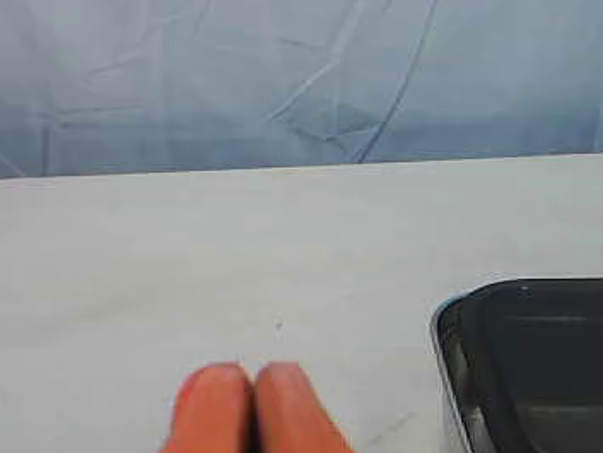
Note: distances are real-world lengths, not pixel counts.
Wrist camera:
What is the distance between point (33, 58) and point (205, 341), measured point to point? Answer: 351 millimetres
I need to know which of point (40, 349) and point (566, 62) is farther from the camera. Answer: point (566, 62)
What is the direct line distance between point (82, 395) and point (204, 276)? Answer: 137 millimetres
point (82, 395) further from lens than point (33, 58)
Write 1 for yes and 0 for no. Answer: 0
